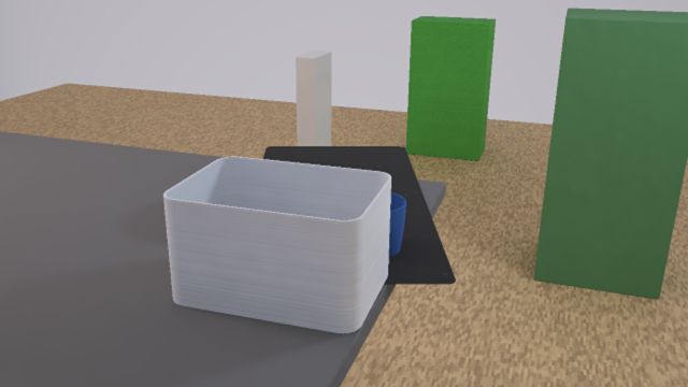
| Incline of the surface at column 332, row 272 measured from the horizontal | 90° |
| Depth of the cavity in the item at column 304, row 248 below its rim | 0.14 m |
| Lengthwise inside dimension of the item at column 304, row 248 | 0.25 m |
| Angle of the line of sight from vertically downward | 69° |
